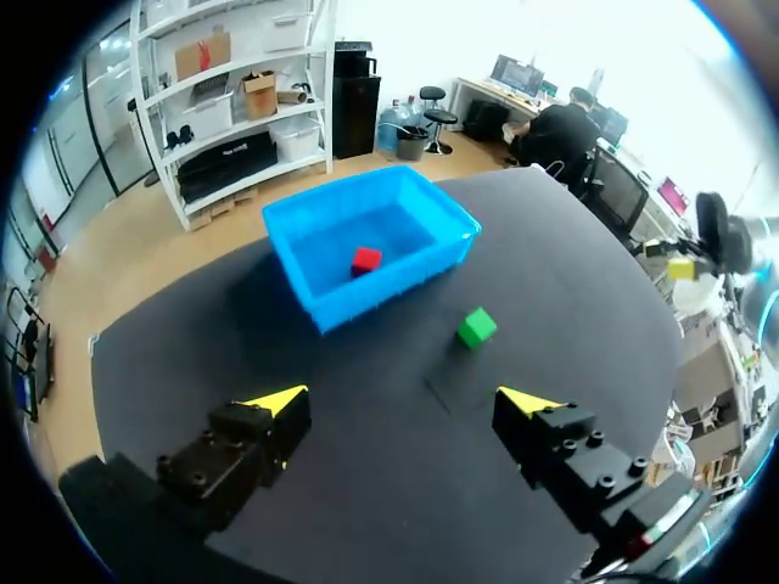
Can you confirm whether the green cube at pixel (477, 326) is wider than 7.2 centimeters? no
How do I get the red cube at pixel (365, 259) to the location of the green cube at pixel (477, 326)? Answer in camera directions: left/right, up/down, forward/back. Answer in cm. right 12.5; down 7.6; back 2.4
